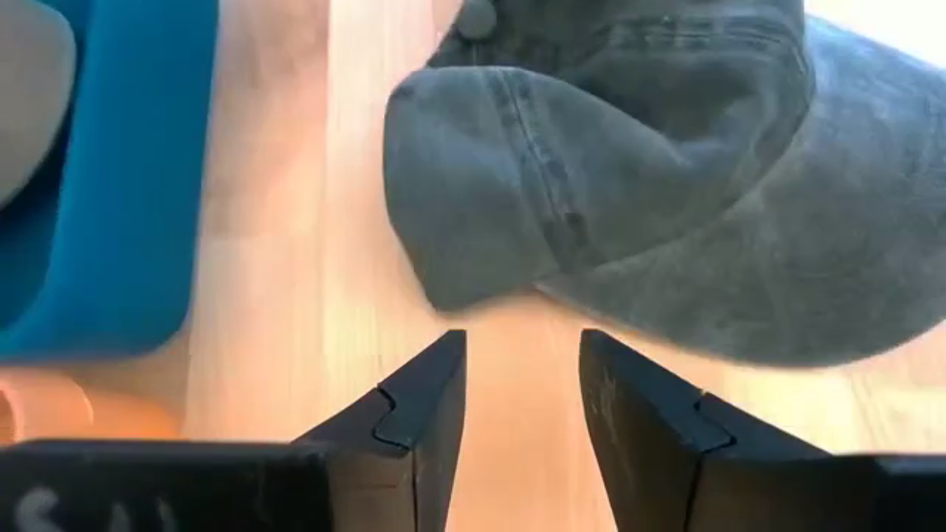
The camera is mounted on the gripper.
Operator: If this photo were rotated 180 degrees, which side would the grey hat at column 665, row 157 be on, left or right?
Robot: left
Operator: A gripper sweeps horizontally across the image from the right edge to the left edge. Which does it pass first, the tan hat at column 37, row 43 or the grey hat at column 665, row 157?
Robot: the grey hat
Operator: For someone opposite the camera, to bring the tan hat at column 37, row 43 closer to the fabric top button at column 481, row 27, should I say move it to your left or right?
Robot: left
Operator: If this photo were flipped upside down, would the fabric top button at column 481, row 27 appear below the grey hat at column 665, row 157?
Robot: yes
